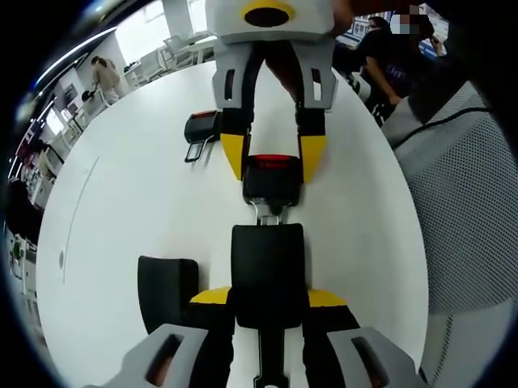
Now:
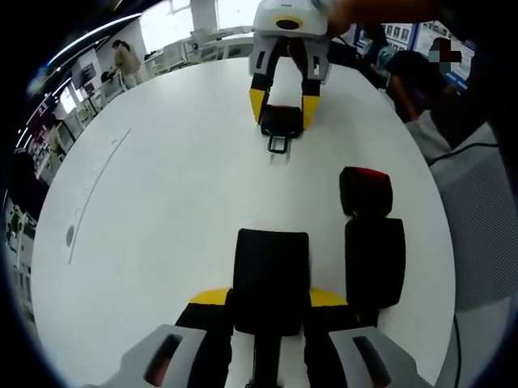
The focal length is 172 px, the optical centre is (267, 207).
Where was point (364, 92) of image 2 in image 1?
hidden
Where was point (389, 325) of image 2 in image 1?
hidden
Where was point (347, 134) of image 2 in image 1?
[276, 131]
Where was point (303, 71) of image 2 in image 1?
moved
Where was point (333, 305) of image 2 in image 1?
on the gripper
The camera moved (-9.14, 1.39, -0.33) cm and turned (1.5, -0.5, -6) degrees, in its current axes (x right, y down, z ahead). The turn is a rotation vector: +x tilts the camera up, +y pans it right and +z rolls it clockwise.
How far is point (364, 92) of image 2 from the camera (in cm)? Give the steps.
Same point in image 1: hidden, so can't triangulate
Depth by eye ≈ 29.3 cm
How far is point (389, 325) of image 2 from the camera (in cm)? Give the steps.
Same point in image 1: hidden, so can't triangulate
Depth by eye ≈ 10.3 cm
